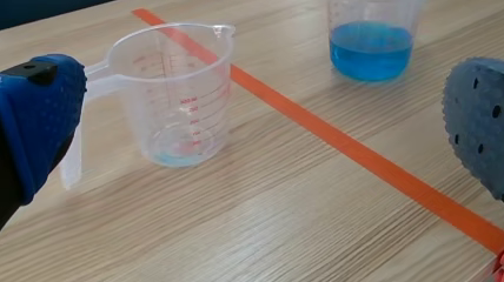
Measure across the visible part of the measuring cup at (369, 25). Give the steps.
True size ≈ 7.7 cm
Endpoints: (328, 27), (415, 23)
Apparent size = √((415 − 328)² + (27 − 23)²) = 87 px
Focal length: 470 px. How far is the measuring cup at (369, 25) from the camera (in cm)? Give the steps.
Distance = focal length × true size ÷ apparent size = 470 × 7.7 ÷ 87 = 41.6 cm
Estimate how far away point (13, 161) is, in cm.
9.1
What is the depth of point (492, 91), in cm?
9.2
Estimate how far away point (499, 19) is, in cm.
55.7
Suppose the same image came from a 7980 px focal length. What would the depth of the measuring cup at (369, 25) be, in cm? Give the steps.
Distance = focal length × true size ÷ apparent size = 7980 × 7.7 ÷ 87 = 706.3 cm
